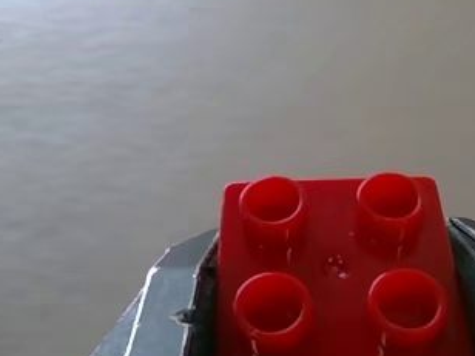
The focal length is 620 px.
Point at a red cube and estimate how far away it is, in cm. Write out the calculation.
Pixel: (336, 312)
Opposite edges: (218, 330), (466, 323)
Size in pixels = √((466 − 218)² + (330 − 323)²) = 248 px
Physical size ≈ 3.0 cm
Depth = focal length × physical size ÷ size in pixels = 620 × 3.0 ÷ 248 = 7.5 cm
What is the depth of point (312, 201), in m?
0.086
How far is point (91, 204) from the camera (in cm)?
12.8
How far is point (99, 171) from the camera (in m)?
0.135
